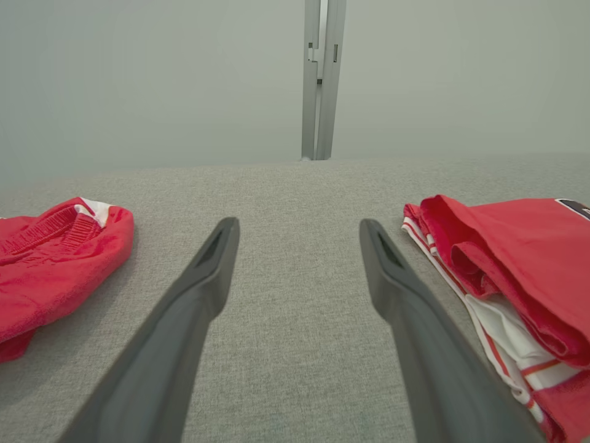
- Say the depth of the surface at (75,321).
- The camera is 21.1 centimeters from the surface at (75,321).
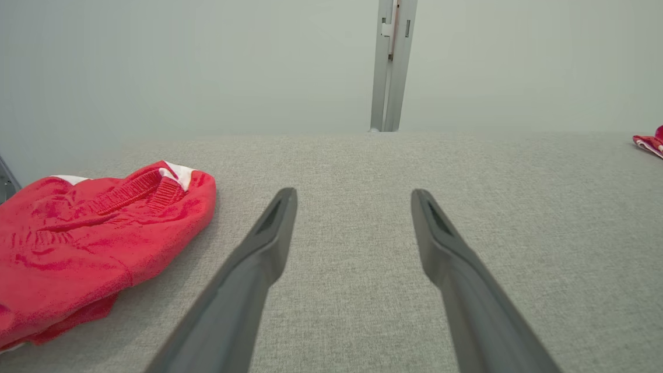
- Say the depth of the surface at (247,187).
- The camera is 30.5 centimeters from the surface at (247,187).
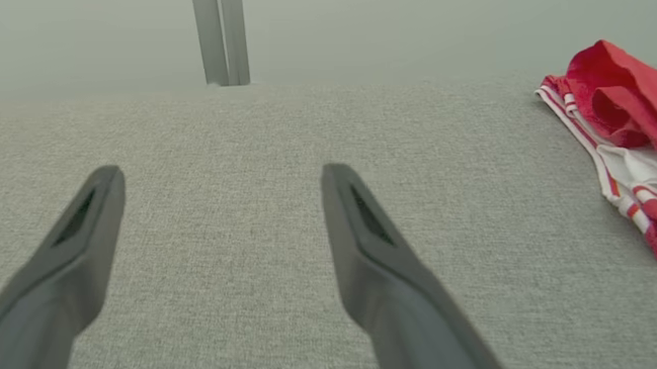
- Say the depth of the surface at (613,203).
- The camera is 30.5 centimeters from the surface at (613,203).
